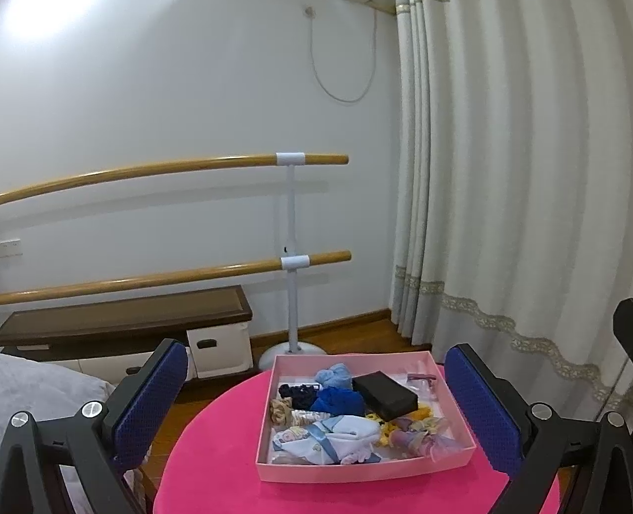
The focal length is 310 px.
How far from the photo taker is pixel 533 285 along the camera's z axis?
1.046m

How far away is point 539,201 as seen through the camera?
3.250 feet

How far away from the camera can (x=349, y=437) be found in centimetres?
39.4

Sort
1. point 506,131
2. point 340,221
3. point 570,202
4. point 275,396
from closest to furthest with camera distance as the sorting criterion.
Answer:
1. point 275,396
2. point 570,202
3. point 506,131
4. point 340,221

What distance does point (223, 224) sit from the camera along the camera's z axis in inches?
65.43

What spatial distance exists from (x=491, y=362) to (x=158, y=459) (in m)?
1.615

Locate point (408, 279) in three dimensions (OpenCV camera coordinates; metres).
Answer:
(0.542, 0.134, 1.818)

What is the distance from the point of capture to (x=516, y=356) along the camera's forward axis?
1138mm

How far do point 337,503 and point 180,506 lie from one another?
0.222 m

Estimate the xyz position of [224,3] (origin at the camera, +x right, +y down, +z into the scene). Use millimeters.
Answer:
(-510, -1412, 1285)

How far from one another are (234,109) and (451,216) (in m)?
1.254

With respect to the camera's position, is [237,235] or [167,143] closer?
[167,143]

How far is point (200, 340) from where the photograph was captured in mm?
1407

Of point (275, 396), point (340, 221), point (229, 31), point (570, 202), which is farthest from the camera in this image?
point (340, 221)

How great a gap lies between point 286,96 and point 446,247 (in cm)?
119.9

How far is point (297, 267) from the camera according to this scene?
149.2cm

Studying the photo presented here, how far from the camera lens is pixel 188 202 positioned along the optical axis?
5.123ft

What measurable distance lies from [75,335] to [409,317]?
1843 mm

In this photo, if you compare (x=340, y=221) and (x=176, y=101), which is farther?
(x=340, y=221)

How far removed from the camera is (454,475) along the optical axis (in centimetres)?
36.1

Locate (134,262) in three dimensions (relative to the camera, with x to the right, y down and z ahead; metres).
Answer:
(-0.992, 0.031, 1.530)

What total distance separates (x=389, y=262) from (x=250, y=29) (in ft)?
5.685

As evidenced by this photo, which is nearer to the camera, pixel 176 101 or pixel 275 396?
pixel 275 396
